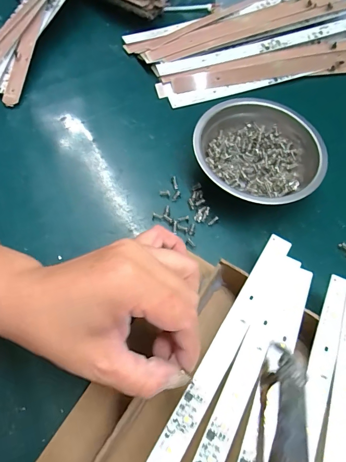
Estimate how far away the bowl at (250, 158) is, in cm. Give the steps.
Edges: (193, 149), (327, 149)
Real size ≈ 13.8 cm
Size in the image = 327 - 193 = 134 px
Focal length ≈ 320 px
Distance from the camera = focal length × real size / size in the image = 320 × 13.8 / 134 = 33.0 cm
